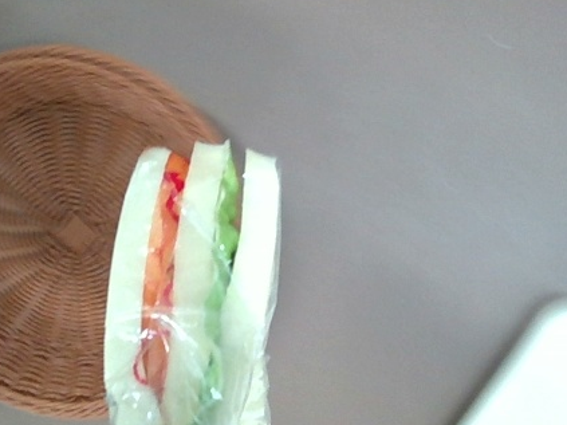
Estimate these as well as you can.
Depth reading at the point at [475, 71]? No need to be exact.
about 432 millimetres
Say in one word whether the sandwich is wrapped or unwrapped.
Wrapped
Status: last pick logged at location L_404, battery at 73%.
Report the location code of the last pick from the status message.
Location L_404
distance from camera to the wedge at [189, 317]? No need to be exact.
about 133 millimetres
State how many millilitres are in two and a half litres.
2,500 millilitres
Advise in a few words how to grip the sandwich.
Gently, without squashing the soft bread.
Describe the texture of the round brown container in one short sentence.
It has a woven wicker texture that radiates from its centre.
